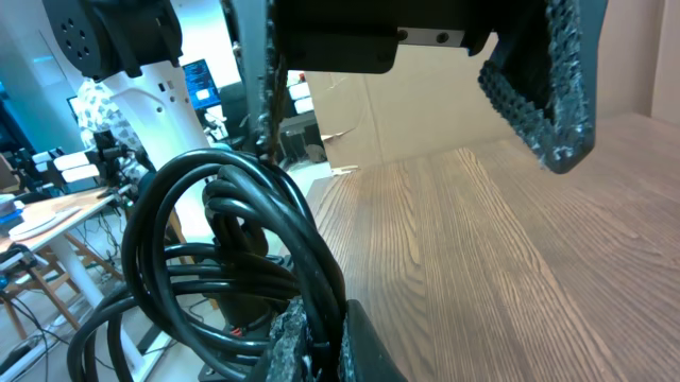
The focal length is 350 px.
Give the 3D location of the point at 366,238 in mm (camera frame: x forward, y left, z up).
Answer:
(625, -52, -88)

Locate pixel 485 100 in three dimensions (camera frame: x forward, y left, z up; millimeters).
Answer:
(851, -365, 221)

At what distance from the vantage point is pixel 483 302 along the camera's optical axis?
1.372 ft

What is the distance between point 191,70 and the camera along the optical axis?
2.366m

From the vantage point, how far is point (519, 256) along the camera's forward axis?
1.560 feet

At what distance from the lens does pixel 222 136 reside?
3580mm

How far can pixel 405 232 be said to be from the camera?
606mm

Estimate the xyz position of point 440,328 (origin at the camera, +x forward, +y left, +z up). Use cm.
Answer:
(40.3, -12.1, -16.3)

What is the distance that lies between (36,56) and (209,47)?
1.477m

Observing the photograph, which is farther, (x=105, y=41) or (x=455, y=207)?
(x=455, y=207)

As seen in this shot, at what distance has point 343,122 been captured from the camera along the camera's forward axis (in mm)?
917

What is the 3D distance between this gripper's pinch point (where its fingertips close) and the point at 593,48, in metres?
0.108

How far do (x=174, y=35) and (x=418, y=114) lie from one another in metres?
0.654

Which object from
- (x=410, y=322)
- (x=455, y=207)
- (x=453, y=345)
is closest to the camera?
(x=453, y=345)

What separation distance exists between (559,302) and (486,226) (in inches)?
7.19

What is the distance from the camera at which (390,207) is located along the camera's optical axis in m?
0.709

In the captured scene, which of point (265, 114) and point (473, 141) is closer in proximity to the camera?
point (265, 114)

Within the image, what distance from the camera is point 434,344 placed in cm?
38.6

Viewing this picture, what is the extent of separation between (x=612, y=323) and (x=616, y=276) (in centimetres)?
7.6

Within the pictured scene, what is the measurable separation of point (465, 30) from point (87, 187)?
6.397ft

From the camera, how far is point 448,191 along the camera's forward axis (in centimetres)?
70.2

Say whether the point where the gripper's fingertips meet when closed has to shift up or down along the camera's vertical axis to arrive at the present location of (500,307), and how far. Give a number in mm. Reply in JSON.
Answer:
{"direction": "down", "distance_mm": 105}

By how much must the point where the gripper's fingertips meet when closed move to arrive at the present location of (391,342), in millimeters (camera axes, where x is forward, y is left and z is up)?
(308, -64, -144)

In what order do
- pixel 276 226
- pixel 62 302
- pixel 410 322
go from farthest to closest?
pixel 62 302
pixel 410 322
pixel 276 226

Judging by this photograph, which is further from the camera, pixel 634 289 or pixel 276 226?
pixel 634 289

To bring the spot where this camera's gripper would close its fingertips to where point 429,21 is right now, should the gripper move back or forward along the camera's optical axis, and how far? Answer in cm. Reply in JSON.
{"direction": "forward", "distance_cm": 5.9}

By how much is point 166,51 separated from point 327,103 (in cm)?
58.4
